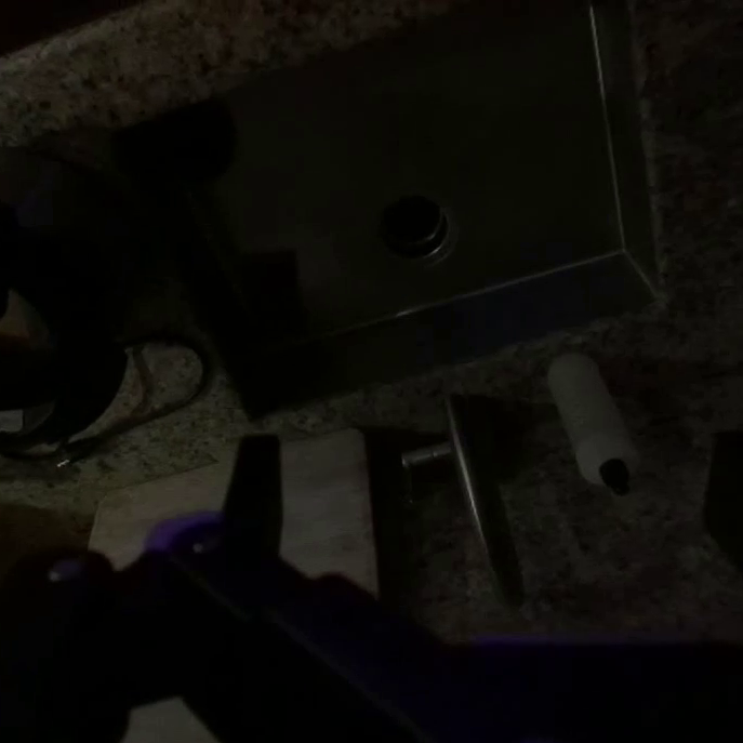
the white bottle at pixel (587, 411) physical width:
65 mm.
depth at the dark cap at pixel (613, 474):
847 mm.
